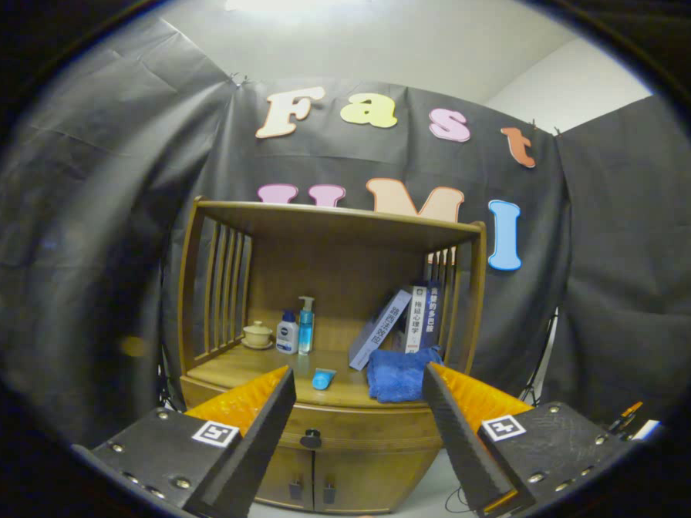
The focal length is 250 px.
- depth reading for the spot at pixel (535,193) (cm): 85.6
- camera-to-spot at pixel (237,118) distance (cm): 85.9
- shallower of the spot at pixel (322,106) and the spot at pixel (166,297): spot at pixel (166,297)
- the spot at pixel (562,272) camera distance (cm): 83.0
- the spot at pixel (492,223) depth (cm): 83.6
- depth at the spot at pixel (276,133) (cm): 86.4
